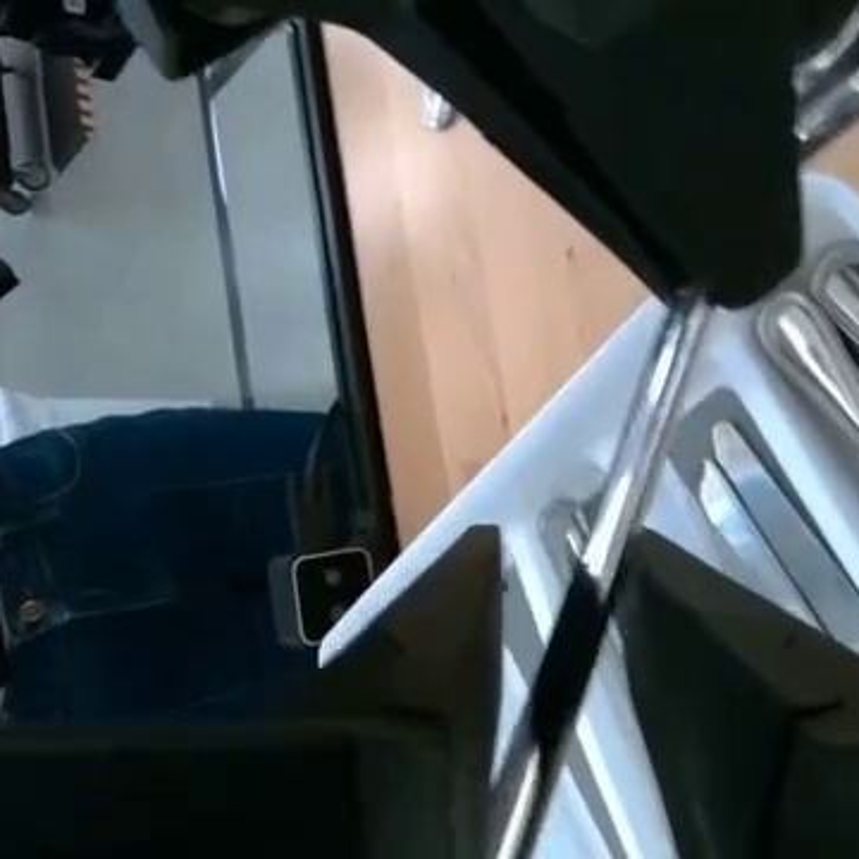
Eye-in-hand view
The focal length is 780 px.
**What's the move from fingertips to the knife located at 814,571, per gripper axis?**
right: 3.5 in, then down: 2.7 in, then forward: 4.4 in

